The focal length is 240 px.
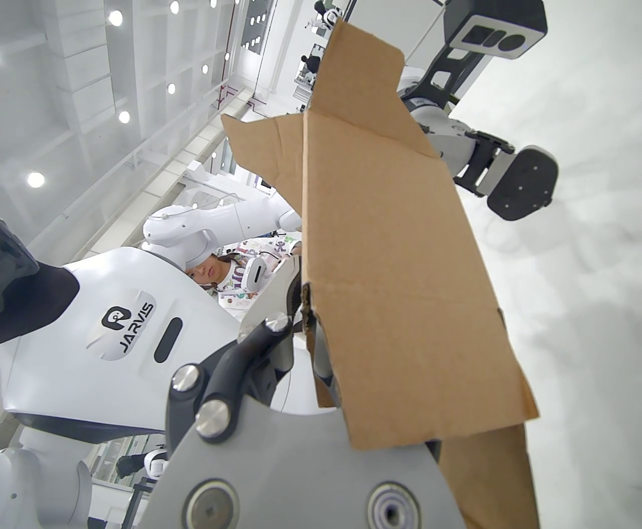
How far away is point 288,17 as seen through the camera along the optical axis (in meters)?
5.125

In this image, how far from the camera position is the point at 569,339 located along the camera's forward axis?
0.709 ft

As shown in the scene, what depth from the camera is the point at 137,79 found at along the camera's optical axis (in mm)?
4055

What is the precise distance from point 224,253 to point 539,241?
1.044 metres

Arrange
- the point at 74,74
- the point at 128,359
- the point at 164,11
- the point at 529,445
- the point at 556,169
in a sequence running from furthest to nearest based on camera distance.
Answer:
the point at 164,11, the point at 74,74, the point at 128,359, the point at 529,445, the point at 556,169

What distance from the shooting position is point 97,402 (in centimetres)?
28.0

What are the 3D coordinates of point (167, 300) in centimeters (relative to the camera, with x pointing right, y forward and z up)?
(-23.1, 37.0, -7.8)

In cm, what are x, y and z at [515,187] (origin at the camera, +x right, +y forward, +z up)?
(16.5, 18.6, 5.3)

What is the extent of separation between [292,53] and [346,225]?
281.94 inches

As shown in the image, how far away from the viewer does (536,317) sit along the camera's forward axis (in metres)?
0.252

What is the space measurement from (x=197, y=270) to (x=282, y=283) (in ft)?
3.200

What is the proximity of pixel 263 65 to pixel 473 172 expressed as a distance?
7532 millimetres

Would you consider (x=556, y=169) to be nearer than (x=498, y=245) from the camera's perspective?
Yes

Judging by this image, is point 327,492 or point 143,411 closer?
point 327,492

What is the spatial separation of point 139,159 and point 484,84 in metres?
6.126

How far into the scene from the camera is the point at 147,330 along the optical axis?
0.331 m

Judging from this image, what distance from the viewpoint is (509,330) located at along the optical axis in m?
0.276

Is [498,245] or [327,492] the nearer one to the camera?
[327,492]

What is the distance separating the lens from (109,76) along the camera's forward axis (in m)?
3.760

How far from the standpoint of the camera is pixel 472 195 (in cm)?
39.4

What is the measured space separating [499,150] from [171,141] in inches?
270.81

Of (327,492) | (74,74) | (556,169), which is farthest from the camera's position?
(74,74)

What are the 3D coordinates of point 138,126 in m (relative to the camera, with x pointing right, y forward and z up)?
(-3.514, 4.580, 2.491)
